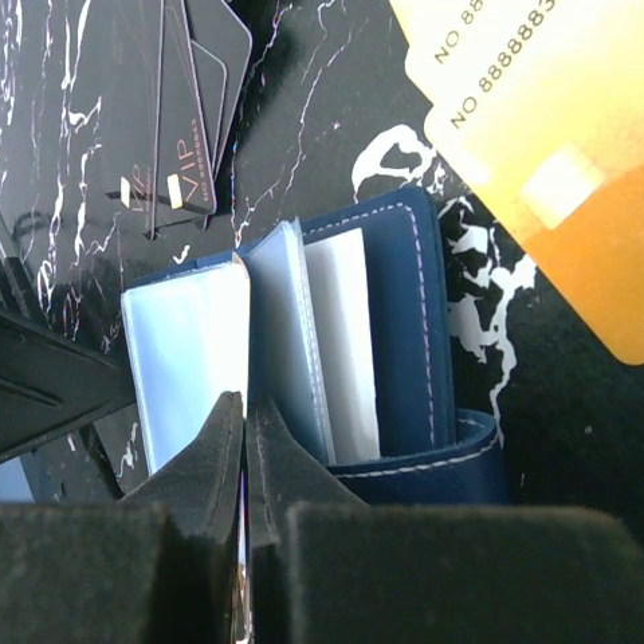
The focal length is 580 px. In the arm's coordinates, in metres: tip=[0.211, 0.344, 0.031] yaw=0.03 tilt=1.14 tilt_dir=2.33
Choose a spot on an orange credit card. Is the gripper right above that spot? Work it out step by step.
Orange credit card: pixel (609, 128)
Going straight down, the gripper lands at: (304, 391)
Offset right in the image ≈ 0.082 m
Offset up in the image ≈ 0.055 m
Image right, in the arm's axes = (cos(yaw), sin(yaw)) = (cos(0.03), sin(0.03)) = (1.000, 0.030)
Image up, in the arm's axes = (-sin(yaw), cos(yaw)) = (-0.030, 1.000)
Move = offset right × image right + offset up × image up = 0.082 × (1.000, 0.030) + 0.055 × (-0.030, 1.000) = (0.080, 0.057) m
Target = tip + move = (0.211, 0.344) + (0.080, 0.057) = (0.291, 0.401) m
Distance to move = √(0.080² + 0.057²) = 0.098 m
Lined up (within 0.02 m)? 0.098 ≥ 0.02, so no
